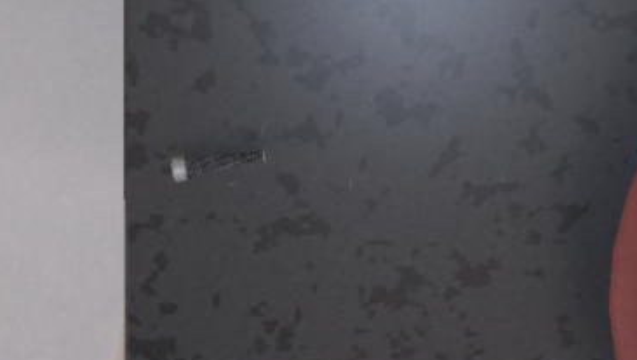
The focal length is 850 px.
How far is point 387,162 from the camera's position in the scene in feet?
1.023

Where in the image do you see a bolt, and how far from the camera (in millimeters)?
[213, 162], 297 millimeters

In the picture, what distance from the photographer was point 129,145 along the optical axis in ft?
0.979

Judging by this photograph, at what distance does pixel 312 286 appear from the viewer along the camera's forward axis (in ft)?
1.069

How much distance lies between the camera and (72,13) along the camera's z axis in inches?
40.99

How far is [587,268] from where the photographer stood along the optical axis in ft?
1.105

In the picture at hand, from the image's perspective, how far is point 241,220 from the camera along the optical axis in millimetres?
313

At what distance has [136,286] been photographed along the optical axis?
317 millimetres
